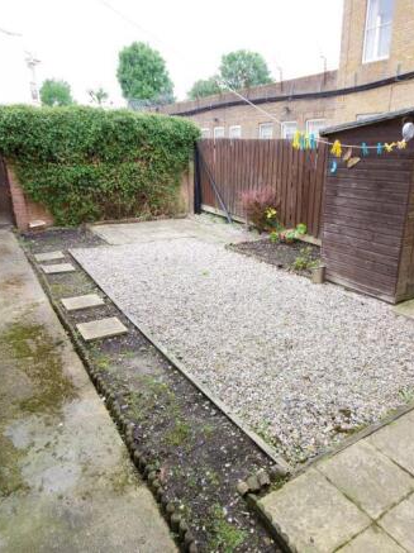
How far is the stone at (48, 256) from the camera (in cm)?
637.5
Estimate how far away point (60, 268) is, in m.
5.667
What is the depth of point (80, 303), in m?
4.366
